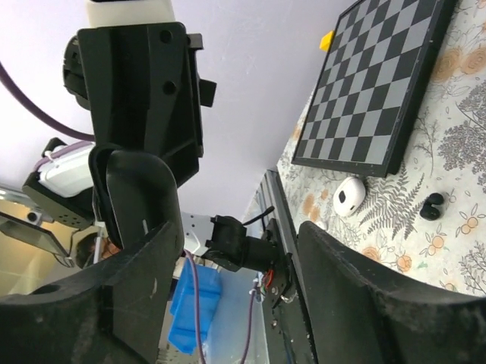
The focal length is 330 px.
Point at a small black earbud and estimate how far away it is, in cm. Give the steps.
Pixel: (430, 214)
Endpoints: (428, 220), (435, 193)
Size in the image = √((435 − 428)² + (220 − 193)²) = 28 px
Real size ≈ 2.7 cm
Distance from the camera = focal length × real size / size in the image = 330 × 2.7 / 28 = 31.8 cm
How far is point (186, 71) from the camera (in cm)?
21.4
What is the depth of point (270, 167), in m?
0.899
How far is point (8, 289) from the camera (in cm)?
329.2
